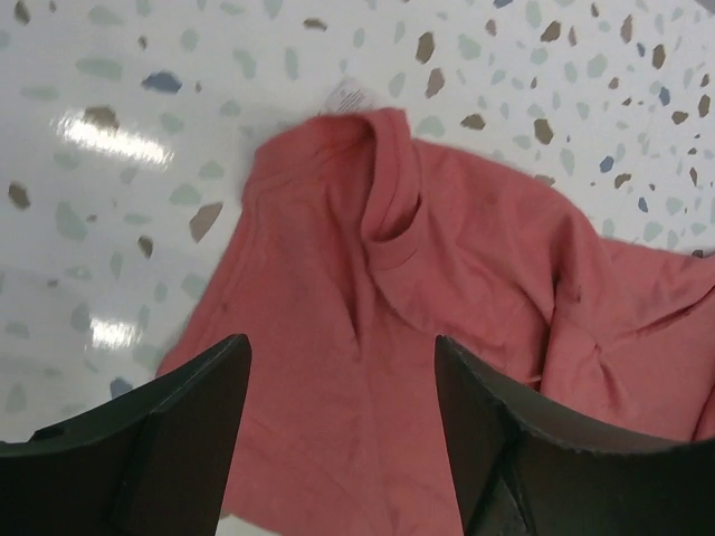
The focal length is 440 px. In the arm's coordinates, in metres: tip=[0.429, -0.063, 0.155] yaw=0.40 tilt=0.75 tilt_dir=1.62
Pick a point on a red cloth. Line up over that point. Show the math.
Red cloth: pixel (381, 240)
Going straight down, the gripper lands at: (281, 278)
Error right in the image: about 0.063 m
Error up in the image: about 0.024 m
Image right, in the arm's axes = (cos(yaw), sin(yaw)) = (cos(0.40), sin(0.40)) = (0.921, 0.389)
Image up, in the arm's axes = (-sin(yaw), cos(yaw)) = (-0.389, 0.921)
Move = error right * image right + error up * image up = 0.063 * (0.921, 0.389) + 0.024 * (-0.389, 0.921) = (0.049, 0.047) m
New position = tip + move = (0.429, -0.063) + (0.049, 0.047) = (0.478, -0.016) m
Distance to move = sqrt(0.049^2 + 0.047^2) = 0.068 m
Lined up to begin with (within 0.02 m)? 0.068 >= 0.02, so no
